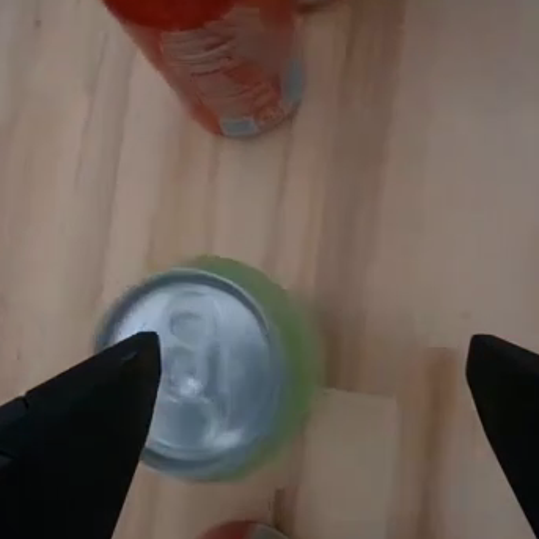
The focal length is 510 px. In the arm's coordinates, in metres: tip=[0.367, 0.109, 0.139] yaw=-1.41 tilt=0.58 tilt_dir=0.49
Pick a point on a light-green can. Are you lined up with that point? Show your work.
Light-green can: at (209, 368)
Where the gripper would land: (357, 365)
Offset right in the image ≈ -0.031 m
Offset up in the image ≈ -0.002 m
Image right, in the arm's axes = (cos(yaw), sin(yaw)) = (cos(-1.41), sin(-1.41)) = (0.160, -0.987)
Image up, in the arm's axes = (-sin(yaw), cos(yaw)) = (0.987, 0.160)
Move = offset right × image right + offset up × image up = -0.031 × (0.160, -0.987) + (-0.002) × (0.987, 0.160) = (-0.007, 0.030) m
Goal = tip + move = (0.367, 0.109) + (-0.007, 0.030) = (0.360, 0.139) m
Distance to move = √((-0.007)² + 0.030²) = 0.031 m
Lined up (within 0.02 m)? 0.031 ≥ 0.02, so no
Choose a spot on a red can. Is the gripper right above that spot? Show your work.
Red can: at (216, 62)
Where the gripper would land: (357, 365)
Offset right in the image ≈ -0.043 m
Offset up in the image ≈ 0.110 m
Image right, in the arm's axes = (cos(yaw), sin(yaw)) = (cos(-1.41), sin(-1.41)) = (0.160, -0.987)
Image up, in the arm's axes = (-sin(yaw), cos(yaw)) = (0.987, 0.160)
Move = offset right × image right + offset up × image up = -0.043 × (0.160, -0.987) + 0.110 × (0.987, 0.160) = (0.102, 0.060) m
Goal = tip + move = (0.367, 0.109) + (0.102, 0.060) = (0.469, 0.169) m
Distance to move = √(0.102² + 0.060²) = 0.118 m
Lined up (within 0.02 m)? 0.118 ≥ 0.02, so no
